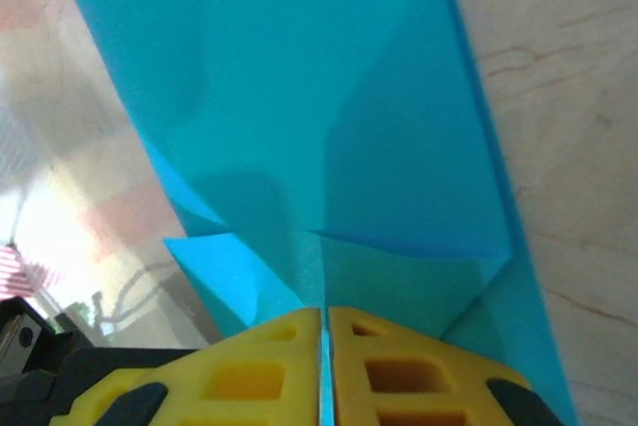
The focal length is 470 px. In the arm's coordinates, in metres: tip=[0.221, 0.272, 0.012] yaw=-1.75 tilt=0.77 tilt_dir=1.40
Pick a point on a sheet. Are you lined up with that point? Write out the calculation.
Sheet: at (277, 49)
Going straight down, the gripper lands at: (331, 328)
Gap right in the image ≈ -0.007 m
Gap up in the image ≈ 0.056 m
Image right, in the arm's axes = (cos(yaw), sin(yaw)) = (cos(-1.75), sin(-1.75)) = (-0.178, -0.984)
Image up, in the arm's axes = (-sin(yaw), cos(yaw)) = (0.984, -0.178)
Move = gap right × image right + gap up × image up = -0.007 × (-0.178, -0.984) + 0.056 × (0.984, -0.178) = (0.056, -0.003) m
Goal = tip + move = (0.221, 0.272) + (0.056, -0.003) = (0.277, 0.269) m
Distance to move = √(0.056² + (-0.003)²) = 0.056 m
Lined up (within 0.02 m)? 0.056 ≥ 0.02, so no
